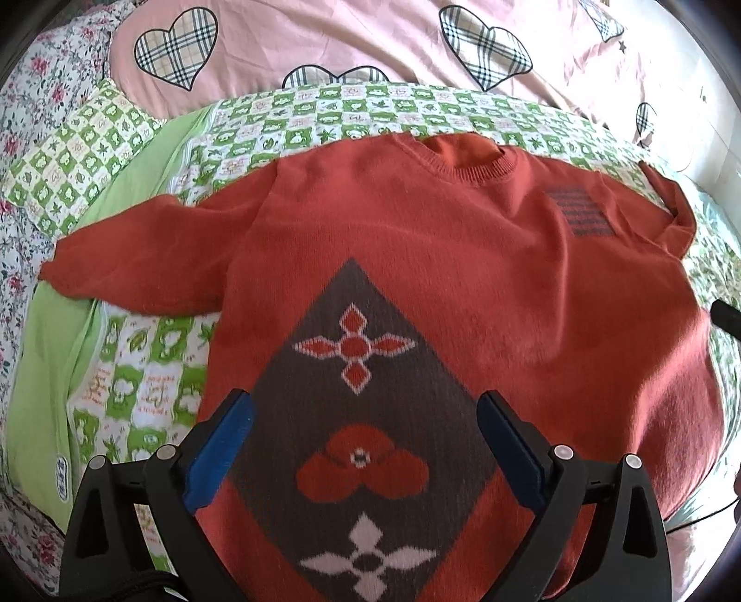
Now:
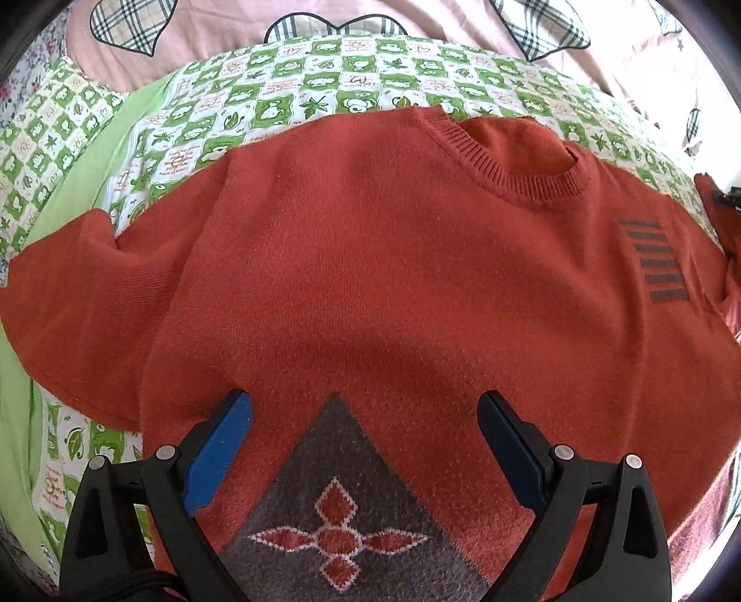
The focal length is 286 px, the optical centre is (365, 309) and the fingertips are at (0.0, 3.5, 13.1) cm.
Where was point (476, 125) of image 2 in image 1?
[432, 140]
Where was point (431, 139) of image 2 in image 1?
[402, 150]
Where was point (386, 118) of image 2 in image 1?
[374, 141]
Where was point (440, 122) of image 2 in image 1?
[408, 140]
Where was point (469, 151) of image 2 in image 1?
[426, 156]
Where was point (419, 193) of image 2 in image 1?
[395, 181]
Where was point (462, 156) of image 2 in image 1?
[422, 159]
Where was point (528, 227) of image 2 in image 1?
[471, 199]
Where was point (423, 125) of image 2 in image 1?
[397, 143]
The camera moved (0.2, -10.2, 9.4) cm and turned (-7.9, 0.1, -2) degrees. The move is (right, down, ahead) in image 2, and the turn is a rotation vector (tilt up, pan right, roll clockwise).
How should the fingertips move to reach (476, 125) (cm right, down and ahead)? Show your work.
Same point in image 1: (432, 140)
Lens distortion: too large to triangulate
Estimated depth ≈ 19.2 cm
Right of the camera ≈ 9.4 cm
Down from the camera ≈ -15.7 cm
Offset = (right, down, depth) − fingertips = (9.4, -15.7, 19.2) − (0.0, 3.5, 13.1) = (9.4, -19.2, 6.1) cm
If I closed now, would that point be between the fingertips? no
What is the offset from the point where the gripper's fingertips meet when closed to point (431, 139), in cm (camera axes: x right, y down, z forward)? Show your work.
Same point in image 1: (402, 150)
Lens distortion: too large to triangulate
Estimated depth ≈ 18.4 cm
Right of the camera ≈ 5.0 cm
Down from the camera ≈ -12.9 cm
Offset = (right, down, depth) − fingertips = (5.0, -12.9, 18.4) − (0.0, 3.5, 13.1) = (5.0, -16.4, 5.3) cm
If I closed now, would that point be between the fingertips? no
